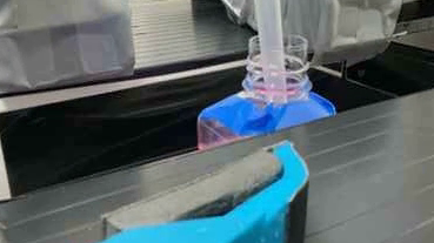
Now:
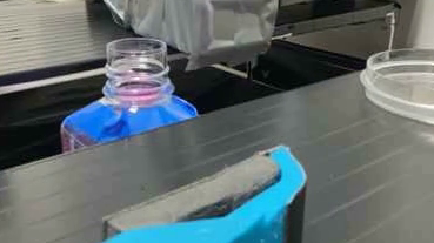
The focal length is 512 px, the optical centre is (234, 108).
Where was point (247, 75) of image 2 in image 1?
[342, 74]
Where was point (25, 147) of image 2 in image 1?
[132, 138]
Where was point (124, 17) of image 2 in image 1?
[240, 14]
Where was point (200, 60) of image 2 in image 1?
[323, 57]
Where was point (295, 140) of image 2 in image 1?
out of view
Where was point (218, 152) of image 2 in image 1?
[371, 150]
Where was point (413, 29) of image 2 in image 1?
out of view
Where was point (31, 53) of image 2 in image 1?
[158, 48]
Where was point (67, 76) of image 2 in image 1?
[195, 71]
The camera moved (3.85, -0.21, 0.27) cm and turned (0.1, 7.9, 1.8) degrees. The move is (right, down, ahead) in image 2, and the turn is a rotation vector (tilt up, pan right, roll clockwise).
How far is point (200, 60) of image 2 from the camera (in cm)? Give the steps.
Match in image 1: (323, 57)
Lens distortion: small
Corrected for the turn = (323, 57) rotated by (-0.1, -7.9, -1.8) degrees = (250, 57)
Disparity in x = 250 - 200 = 50 px
Pixels from centre = 250 - 234 = 16 px
Depth = (focal length * move right - pixels from centre * move ahead) / disparity = (512 * 3.85 - 16 * 0.27) / 50 = (1971.2 - 4.32) / 50 = 1966.88 / 50 = 39.3 cm
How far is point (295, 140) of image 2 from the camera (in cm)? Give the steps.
Match in image 1: out of view, so can't triangulate
Depth ~ 25.7 cm
